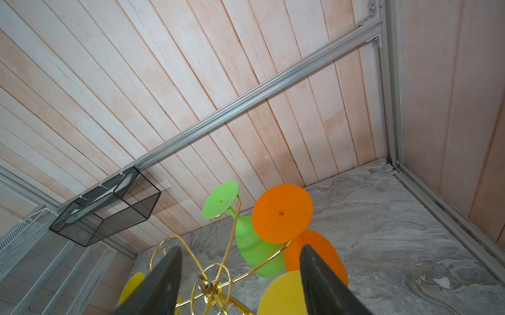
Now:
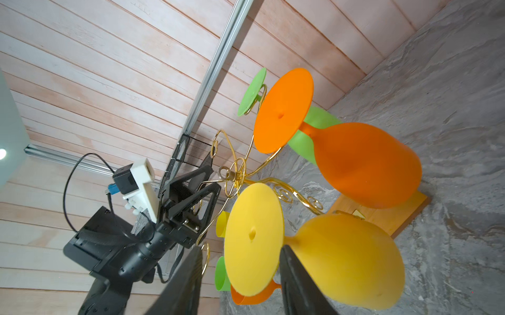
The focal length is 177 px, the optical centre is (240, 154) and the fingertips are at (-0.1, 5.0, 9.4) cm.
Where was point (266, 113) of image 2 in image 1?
[266, 204]
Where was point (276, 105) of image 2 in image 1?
[278, 202]
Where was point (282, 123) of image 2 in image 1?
[283, 221]
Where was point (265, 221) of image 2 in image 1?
out of view
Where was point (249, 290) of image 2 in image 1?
out of view
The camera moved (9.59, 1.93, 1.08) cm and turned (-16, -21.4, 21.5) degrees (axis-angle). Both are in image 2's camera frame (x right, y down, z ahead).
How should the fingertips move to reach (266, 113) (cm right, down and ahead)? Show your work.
Match in image 1: (266, 204)
Lens distortion: small
With the camera's turn undone = (266, 204) rotated by (16, 21.4, -21.5) degrees = (348, 130)
Shift in x = 348 - 266 = 82 px
Pixels from centre = 348 - 240 = 108 px
Depth = (focal length · move right - pixels from centre · move ahead) / shift = (177 · 9.59 - 108 · 1.08) / 82 = (1697.43 - 116.64) / 82 = 1580.79 / 82 = 19.3 cm
Right of the camera ≈ 2.9 cm
Down from the camera ≈ -4.3 cm
From the fingertips = (right, down, depth) - fingertips = (2.9, -4.3, 19.3) - (-0.1, 5.0, 9.4) = (3.0, -9.3, 9.9) cm
Between the fingers? no
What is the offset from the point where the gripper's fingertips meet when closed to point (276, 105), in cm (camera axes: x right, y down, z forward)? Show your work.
Match in image 1: (278, 202)
Lens distortion: small
With the camera's turn undone = (278, 202) rotated by (16, 21.4, -21.5) degrees = (362, 122)
Shift in x = 362 - 276 = 86 px
Pixels from centre = 362 - 240 = 122 px
Depth = (focal length · move right - pixels from centre · move ahead) / shift = (177 · 9.59 - 122 · 1.08) / 86 = (1697.43 - 131.76) / 86 = 1565.67 / 86 = 18.2 cm
Right of the camera ≈ 3.8 cm
Down from the camera ≈ -4.9 cm
From the fingertips = (right, down, depth) - fingertips = (3.8, -4.9, 18.2) - (-0.1, 5.0, 9.4) = (3.9, -9.9, 8.8) cm
Between the fingers? no
